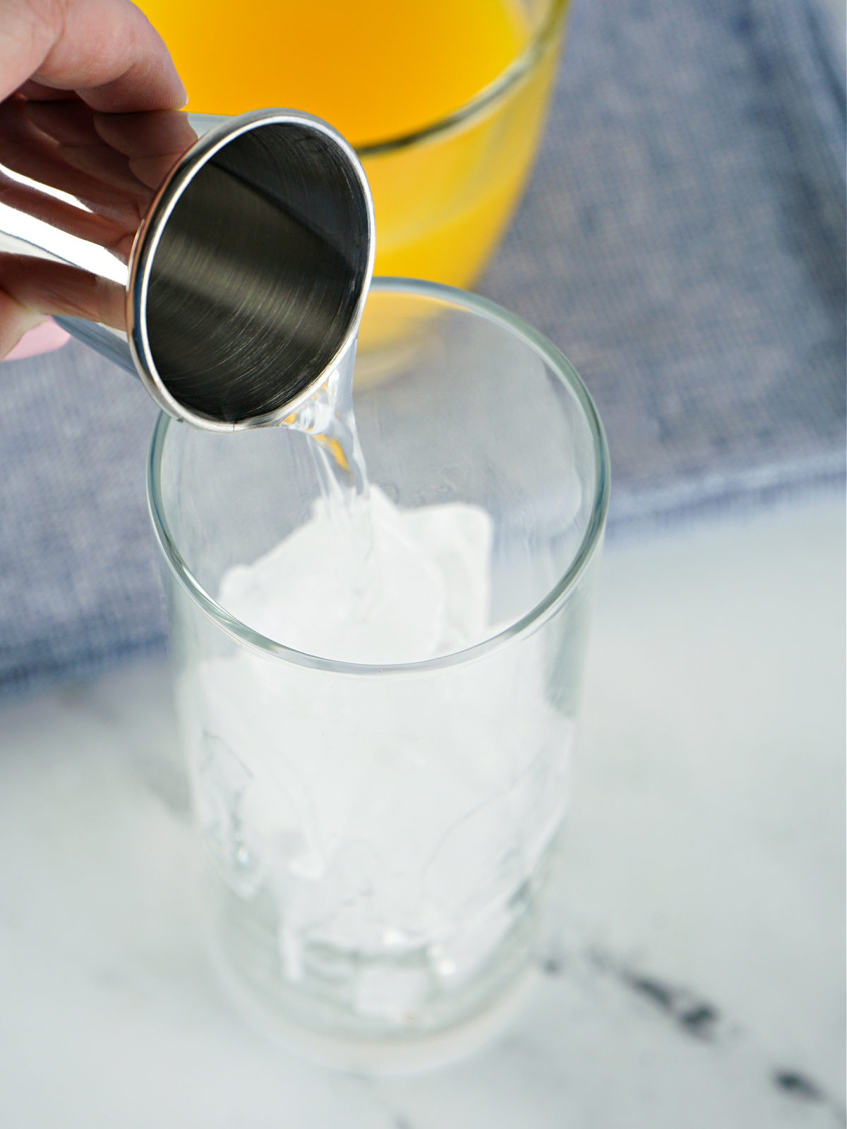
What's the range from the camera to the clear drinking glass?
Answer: 31.0 centimetres
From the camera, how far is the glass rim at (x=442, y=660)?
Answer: 27.8 centimetres
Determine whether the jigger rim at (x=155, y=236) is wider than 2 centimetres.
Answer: yes
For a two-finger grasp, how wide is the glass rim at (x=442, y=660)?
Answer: 6.8 centimetres
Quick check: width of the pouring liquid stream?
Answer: 0.8 centimetres
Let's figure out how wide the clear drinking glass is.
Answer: 7.0 centimetres
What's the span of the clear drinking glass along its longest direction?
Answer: 13.6 centimetres
